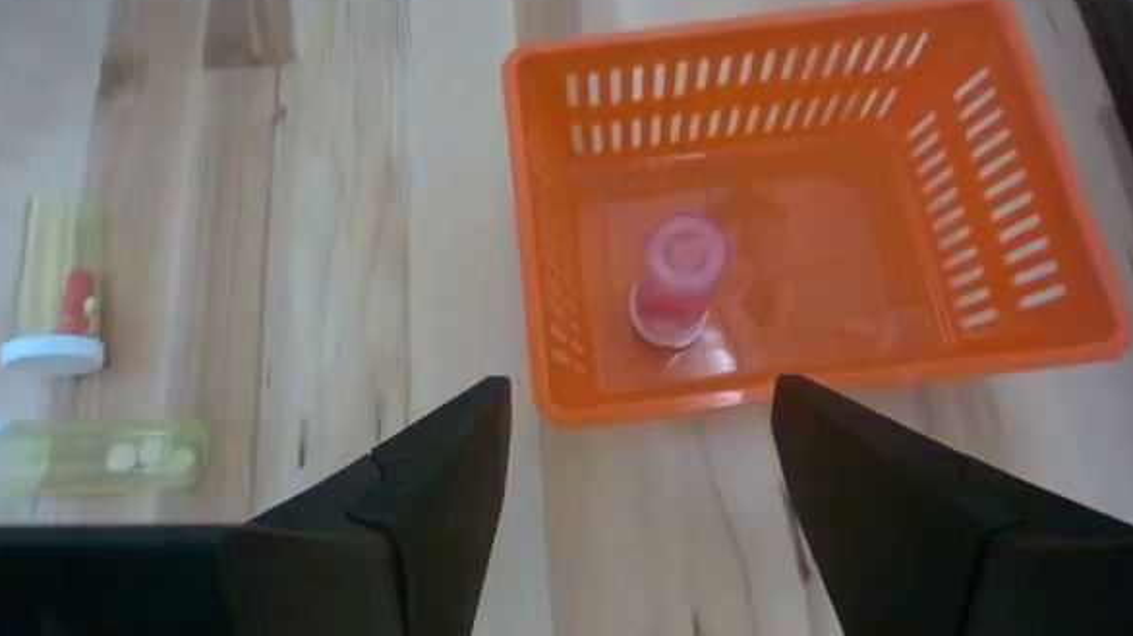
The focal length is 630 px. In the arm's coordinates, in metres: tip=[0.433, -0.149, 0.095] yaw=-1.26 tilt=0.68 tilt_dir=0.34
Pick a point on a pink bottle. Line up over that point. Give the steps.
Pink bottle: at (687, 246)
Spot straight below the gripper: (630, 427)
Error right in the picture ≈ 0.015 m
Error up in the picture ≈ 0.046 m
Picture right, in the arm's axes = (cos(yaw), sin(yaw)) = (cos(-1.26), sin(-1.26)) = (0.306, -0.952)
Picture up, in the arm's axes = (-sin(yaw), cos(yaw)) = (0.952, 0.306)
Move = error right * picture right + error up * picture up = 0.015 * (0.306, -0.952) + 0.046 * (0.952, 0.306) = (0.048, 0.000) m
Target = tip + move = (0.433, -0.149) + (0.048, 0.000) = (0.481, -0.149) m
Distance to move = sqrt(0.048^2 + 0.000^2) = 0.048 m
Lined up to begin with (within 0.02 m)? 0.048 >= 0.02, so no
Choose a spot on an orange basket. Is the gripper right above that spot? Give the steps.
Orange basket: at (842, 130)
Spot straight below the gripper: (630, 427)
Error right in the picture ≈ 0.083 m
Error up in the picture ≈ 0.113 m
Picture right, in the arm's axes = (cos(yaw), sin(yaw)) = (cos(-1.26), sin(-1.26)) = (0.306, -0.952)
Picture up, in the arm's axes = (-sin(yaw), cos(yaw)) = (0.952, 0.306)
Move = error right * picture right + error up * picture up = 0.083 * (0.306, -0.952) + 0.113 * (0.952, 0.306) = (0.133, -0.044) m
Target = tip + move = (0.433, -0.149) + (0.133, -0.044) = (0.566, -0.193) m
Distance to move = sqrt(0.133^2 + (-0.044)^2) = 0.140 m
Lined up (within 0.02 m)? 0.140 >= 0.02, so no
